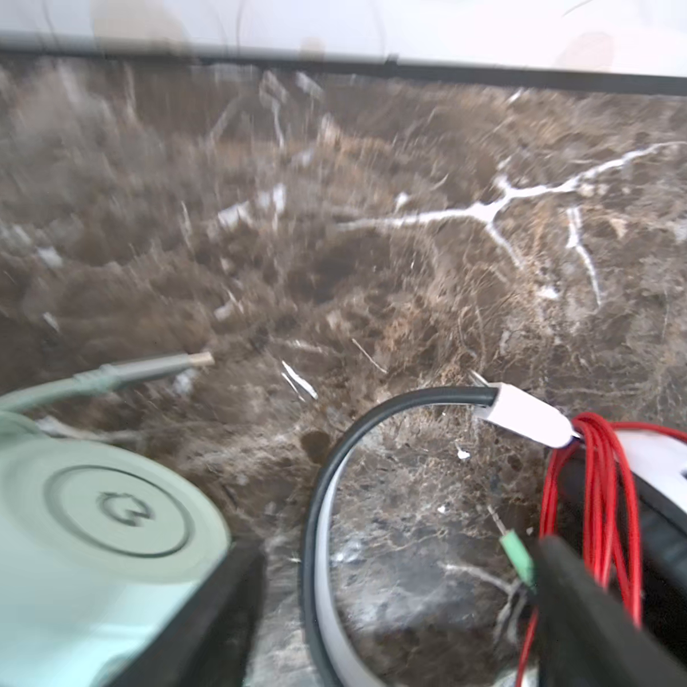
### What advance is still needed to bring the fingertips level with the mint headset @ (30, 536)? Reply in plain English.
The mint headset @ (30, 536) lies ahead of the gripper tips, along the gripper axis, by 14 millimetres.

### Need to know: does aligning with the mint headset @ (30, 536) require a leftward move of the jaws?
yes

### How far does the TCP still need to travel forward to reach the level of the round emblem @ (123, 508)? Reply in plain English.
Along where the gripper points, the separation between its tips and the round emblem @ (123, 508) is 39 millimetres.

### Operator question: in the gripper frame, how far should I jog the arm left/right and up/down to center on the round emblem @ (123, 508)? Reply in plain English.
To center the round emblem @ (123, 508) on the tool axis, the gripper moves 97 millimetres left and 24 millimetres down.

